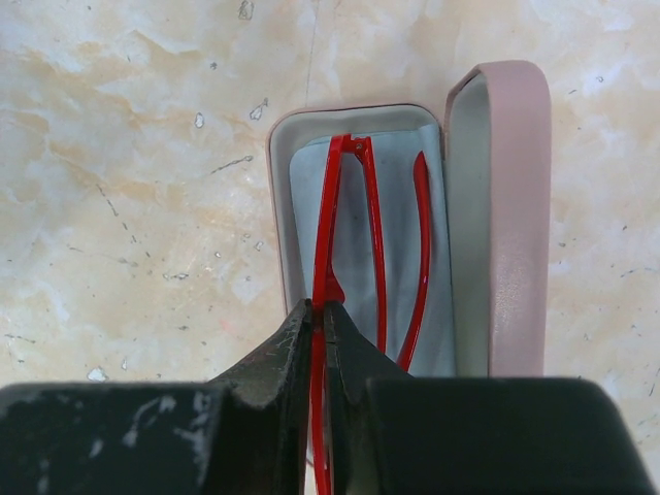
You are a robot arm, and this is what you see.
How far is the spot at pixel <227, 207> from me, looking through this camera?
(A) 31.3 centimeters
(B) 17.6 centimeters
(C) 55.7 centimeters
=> B
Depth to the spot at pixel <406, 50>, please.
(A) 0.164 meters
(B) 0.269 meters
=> A
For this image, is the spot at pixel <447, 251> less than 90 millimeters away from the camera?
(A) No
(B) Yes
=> A
